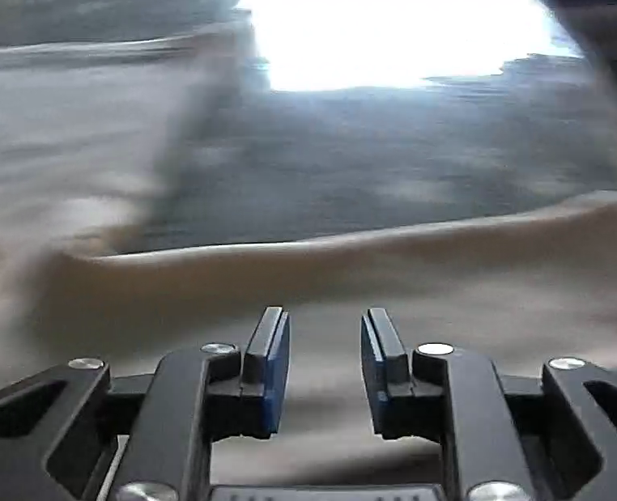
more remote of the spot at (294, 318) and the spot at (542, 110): spot at (542, 110)
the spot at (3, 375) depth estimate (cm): 18
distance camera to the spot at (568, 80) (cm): 33
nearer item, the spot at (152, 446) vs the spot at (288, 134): spot at (152, 446)
